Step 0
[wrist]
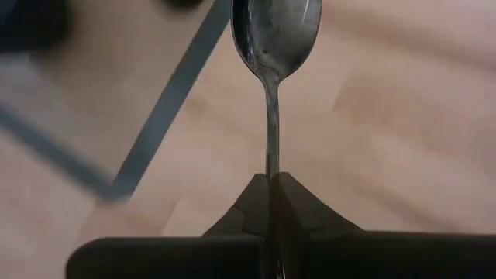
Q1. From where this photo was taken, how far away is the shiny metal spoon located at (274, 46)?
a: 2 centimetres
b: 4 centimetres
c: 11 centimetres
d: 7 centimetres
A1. c: 11 centimetres

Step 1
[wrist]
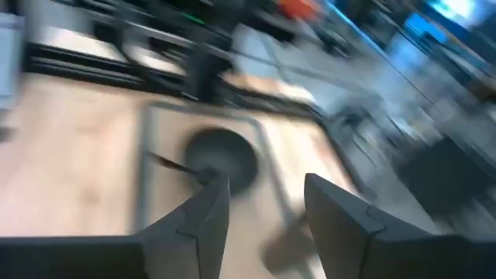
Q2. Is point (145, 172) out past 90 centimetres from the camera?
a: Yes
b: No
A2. b: No

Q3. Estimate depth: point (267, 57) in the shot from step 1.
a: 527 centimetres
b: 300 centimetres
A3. b: 300 centimetres

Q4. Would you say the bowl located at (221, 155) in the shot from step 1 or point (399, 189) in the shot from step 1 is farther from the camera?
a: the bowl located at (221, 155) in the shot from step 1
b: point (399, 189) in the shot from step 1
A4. b: point (399, 189) in the shot from step 1

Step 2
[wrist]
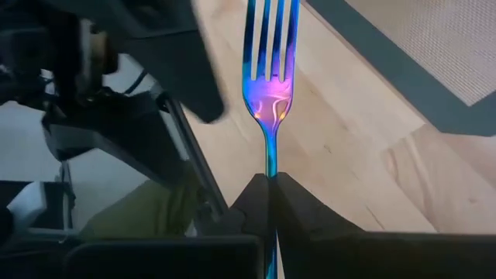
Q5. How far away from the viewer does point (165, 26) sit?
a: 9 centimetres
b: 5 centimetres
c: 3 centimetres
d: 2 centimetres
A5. a: 9 centimetres

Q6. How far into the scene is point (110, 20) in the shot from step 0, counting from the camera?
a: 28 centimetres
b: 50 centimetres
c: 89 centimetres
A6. a: 28 centimetres

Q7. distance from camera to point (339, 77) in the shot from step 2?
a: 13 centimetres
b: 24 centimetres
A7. b: 24 centimetres

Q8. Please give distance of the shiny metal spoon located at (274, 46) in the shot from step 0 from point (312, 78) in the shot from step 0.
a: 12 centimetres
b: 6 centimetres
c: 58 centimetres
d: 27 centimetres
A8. a: 12 centimetres

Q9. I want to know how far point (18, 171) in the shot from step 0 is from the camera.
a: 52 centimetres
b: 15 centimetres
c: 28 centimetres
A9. c: 28 centimetres

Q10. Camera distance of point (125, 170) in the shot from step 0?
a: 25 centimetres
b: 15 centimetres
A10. a: 25 centimetres

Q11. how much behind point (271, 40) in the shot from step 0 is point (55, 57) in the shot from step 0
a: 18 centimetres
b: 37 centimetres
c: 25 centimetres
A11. a: 18 centimetres

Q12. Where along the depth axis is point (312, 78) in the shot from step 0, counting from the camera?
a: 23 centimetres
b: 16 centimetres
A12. a: 23 centimetres

